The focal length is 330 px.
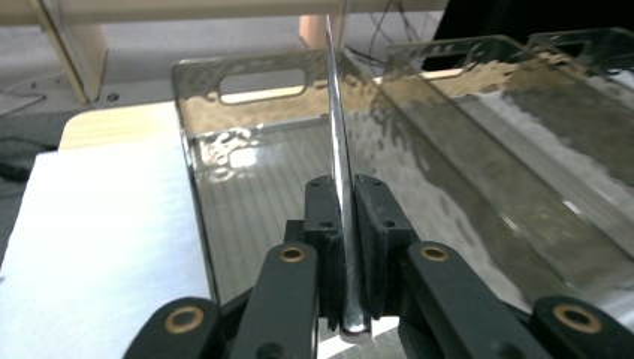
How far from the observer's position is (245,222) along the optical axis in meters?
0.25

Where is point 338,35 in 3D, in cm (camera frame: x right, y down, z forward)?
(11.0, -73.5, 164.8)

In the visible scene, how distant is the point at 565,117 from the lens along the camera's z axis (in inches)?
12.44

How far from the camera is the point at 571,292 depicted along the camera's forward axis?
0.19 metres

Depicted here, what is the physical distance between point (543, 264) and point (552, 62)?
264mm

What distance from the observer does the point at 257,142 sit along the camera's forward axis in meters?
0.31

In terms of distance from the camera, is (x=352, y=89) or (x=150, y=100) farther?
(x=150, y=100)

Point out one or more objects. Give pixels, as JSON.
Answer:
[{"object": "rod", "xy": [334, 112]}]

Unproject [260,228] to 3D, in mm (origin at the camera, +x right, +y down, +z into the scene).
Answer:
(-42, 36, 243)

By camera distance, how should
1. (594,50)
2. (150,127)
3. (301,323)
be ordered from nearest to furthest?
(301,323)
(150,127)
(594,50)

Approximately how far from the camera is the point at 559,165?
32.8 centimetres

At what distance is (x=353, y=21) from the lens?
1846 mm

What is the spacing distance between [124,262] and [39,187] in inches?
4.35

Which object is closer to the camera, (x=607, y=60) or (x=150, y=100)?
(x=607, y=60)

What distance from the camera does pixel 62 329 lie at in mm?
186

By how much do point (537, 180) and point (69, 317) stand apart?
29.4cm

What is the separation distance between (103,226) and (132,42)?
7.184 feet

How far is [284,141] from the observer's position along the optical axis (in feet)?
1.04
